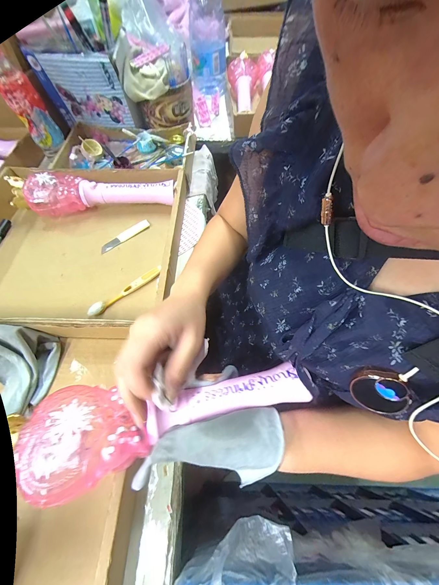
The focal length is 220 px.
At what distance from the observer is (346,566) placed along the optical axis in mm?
237

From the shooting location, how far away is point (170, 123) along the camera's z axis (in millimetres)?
563

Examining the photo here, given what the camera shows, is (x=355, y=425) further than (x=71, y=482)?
Yes

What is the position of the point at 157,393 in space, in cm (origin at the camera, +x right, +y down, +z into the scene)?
(-4.8, 7.9, 17.6)

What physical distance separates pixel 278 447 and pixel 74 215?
534 millimetres

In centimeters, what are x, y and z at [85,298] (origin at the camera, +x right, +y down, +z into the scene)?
(-22.8, 1.0, 38.1)

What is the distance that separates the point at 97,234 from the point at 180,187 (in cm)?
18.9

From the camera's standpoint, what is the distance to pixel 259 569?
0.225 m

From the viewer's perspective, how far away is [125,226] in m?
0.450

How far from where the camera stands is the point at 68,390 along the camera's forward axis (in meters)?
0.221

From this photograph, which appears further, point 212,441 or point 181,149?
point 181,149

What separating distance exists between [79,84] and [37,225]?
1.036ft

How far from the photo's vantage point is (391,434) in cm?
23.8

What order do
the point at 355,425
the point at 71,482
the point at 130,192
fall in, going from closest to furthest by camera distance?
1. the point at 71,482
2. the point at 355,425
3. the point at 130,192

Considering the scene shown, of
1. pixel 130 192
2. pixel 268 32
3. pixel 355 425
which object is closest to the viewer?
pixel 355 425

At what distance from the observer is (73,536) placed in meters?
0.245

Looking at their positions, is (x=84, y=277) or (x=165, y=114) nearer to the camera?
(x=84, y=277)

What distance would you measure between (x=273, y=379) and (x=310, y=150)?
22.8cm

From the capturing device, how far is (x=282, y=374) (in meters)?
0.262

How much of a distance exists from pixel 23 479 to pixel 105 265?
0.314m

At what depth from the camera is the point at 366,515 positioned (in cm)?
42.3

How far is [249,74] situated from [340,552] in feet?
3.355

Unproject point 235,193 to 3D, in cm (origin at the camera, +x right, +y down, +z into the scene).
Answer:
(2.4, -14.2, 32.1)
